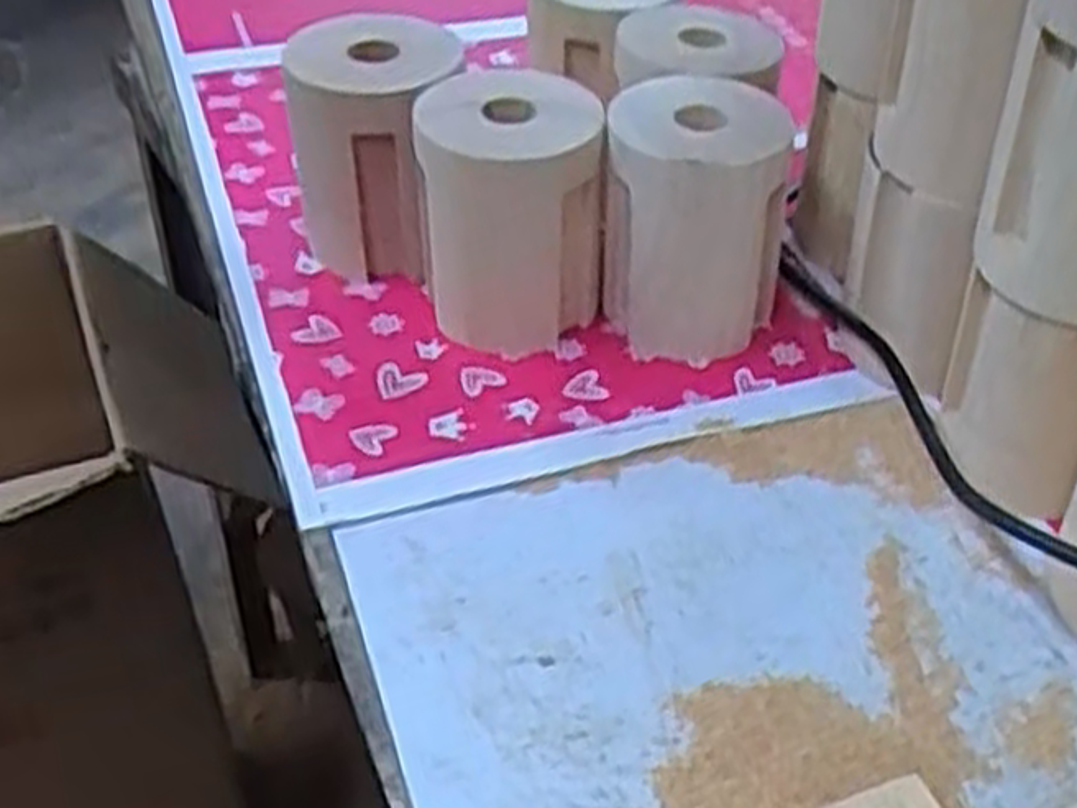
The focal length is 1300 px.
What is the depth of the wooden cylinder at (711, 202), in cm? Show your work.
Edge pixels: (707, 76), (677, 361)
True size ~ 13.0 cm
Size in the image = sqrt((707 - 677)**2 + (361 - 76)**2) = 287 px
Depth = focal length * true size / size in the image = 1300 * 13.0 / 287 = 58.9 cm
